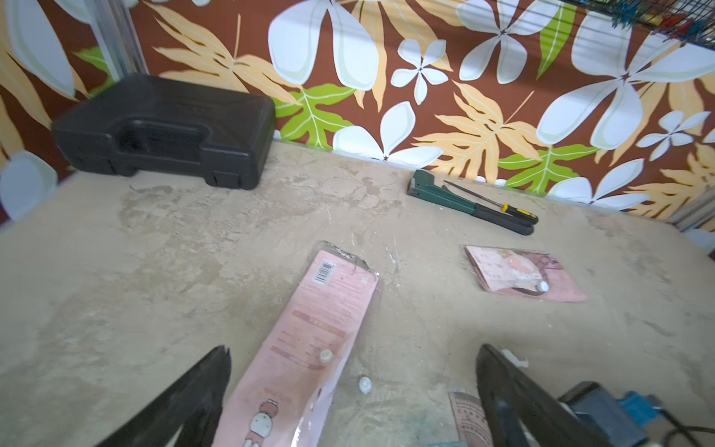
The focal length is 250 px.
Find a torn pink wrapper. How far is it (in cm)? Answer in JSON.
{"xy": [276, 407], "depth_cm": 20.7}
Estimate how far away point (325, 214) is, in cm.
37.3
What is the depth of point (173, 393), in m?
0.070
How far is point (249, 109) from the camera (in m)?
0.404
